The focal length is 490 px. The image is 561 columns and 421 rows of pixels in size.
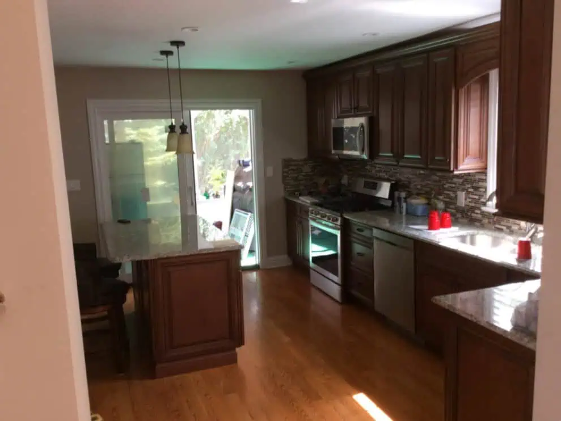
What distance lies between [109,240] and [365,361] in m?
2.08

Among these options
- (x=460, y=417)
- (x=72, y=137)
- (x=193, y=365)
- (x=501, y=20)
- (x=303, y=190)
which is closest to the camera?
(x=501, y=20)

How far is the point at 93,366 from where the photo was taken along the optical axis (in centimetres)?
354

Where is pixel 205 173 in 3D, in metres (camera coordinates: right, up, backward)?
(-1.12, 0.54, -7.28)

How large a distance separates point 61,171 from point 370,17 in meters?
2.46

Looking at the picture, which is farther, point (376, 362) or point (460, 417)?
point (376, 362)

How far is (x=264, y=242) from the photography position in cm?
589

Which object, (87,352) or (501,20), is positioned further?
(87,352)

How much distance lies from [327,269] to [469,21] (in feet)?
8.39

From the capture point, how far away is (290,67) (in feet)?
17.8

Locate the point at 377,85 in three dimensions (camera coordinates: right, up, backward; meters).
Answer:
(0.86, 1.11, -4.36)

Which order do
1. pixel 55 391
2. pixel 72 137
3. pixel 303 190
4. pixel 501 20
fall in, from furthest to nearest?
pixel 303 190, pixel 72 137, pixel 501 20, pixel 55 391

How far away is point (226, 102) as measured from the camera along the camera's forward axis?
217 inches

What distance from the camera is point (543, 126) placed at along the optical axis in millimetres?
1609

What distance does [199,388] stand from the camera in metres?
3.21

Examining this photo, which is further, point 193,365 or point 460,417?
point 193,365

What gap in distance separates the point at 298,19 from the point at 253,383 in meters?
2.35

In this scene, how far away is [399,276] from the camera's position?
12.3 feet

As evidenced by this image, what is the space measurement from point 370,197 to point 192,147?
2.10 meters

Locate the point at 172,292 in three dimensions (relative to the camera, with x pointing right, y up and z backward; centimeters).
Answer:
(-72, -55, -328)

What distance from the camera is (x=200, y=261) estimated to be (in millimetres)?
3312

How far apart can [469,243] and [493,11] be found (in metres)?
1.53

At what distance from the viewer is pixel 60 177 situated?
3.61ft
